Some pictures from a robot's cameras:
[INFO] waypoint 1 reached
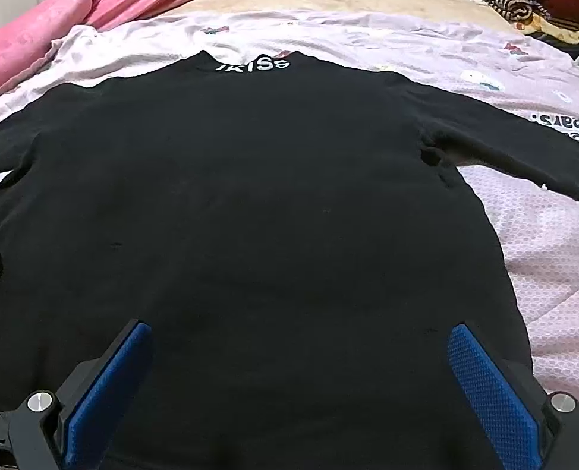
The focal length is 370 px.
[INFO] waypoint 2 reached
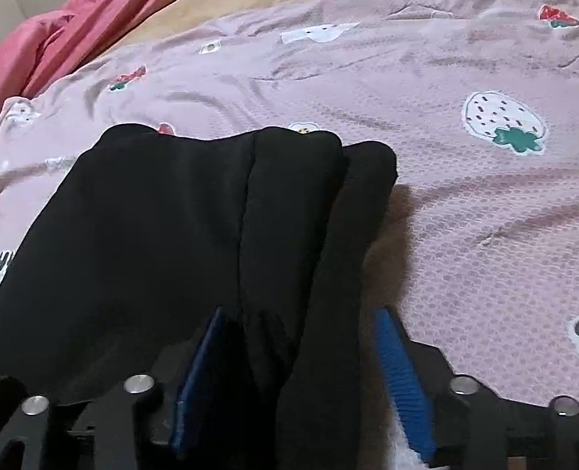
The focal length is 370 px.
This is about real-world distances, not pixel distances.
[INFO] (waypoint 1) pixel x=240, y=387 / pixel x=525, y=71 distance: 63cm
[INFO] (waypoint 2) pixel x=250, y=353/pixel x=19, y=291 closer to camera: Pixel x=250, y=353
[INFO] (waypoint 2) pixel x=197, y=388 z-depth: 8cm
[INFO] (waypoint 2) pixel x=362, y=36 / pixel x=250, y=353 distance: 34cm
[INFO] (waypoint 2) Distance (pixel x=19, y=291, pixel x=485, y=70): 37cm
